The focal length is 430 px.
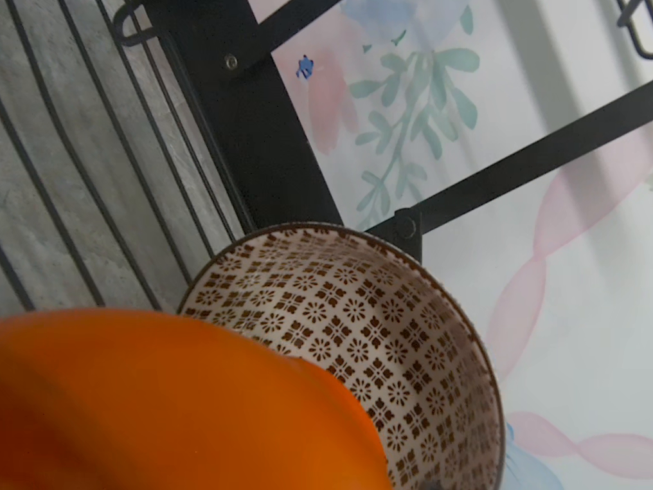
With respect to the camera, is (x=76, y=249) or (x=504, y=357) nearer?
(x=76, y=249)

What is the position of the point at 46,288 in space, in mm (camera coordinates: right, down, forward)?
(-86, 13, 152)

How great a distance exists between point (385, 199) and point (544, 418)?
0.161m

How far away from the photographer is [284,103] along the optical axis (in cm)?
20.3

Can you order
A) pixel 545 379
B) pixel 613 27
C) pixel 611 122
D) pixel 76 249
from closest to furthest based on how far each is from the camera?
1. pixel 611 122
2. pixel 76 249
3. pixel 613 27
4. pixel 545 379

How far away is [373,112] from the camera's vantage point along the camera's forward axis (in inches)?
10.40

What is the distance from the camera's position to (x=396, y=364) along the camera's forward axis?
17.7 centimetres

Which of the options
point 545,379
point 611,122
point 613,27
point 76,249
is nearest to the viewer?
point 611,122

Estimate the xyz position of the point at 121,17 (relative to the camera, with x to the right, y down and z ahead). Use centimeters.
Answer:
(-9.3, -10.0, 22.6)

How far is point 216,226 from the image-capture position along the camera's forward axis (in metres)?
0.219

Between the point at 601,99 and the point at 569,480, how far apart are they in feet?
0.695

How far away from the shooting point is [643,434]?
8.78 inches

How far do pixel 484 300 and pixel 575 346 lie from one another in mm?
59

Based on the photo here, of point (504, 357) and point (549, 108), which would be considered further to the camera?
point (504, 357)

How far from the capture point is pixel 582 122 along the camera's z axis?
0.485 feet

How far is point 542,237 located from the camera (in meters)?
0.234

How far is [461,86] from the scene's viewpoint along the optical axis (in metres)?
0.241

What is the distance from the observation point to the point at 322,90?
10.83 inches

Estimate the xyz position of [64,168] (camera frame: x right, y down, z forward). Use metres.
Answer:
(-0.093, -0.026, 0.175)

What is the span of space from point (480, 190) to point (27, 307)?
0.155m

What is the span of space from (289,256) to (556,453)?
0.215 metres

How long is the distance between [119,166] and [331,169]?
0.122 meters

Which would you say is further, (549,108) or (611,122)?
(549,108)
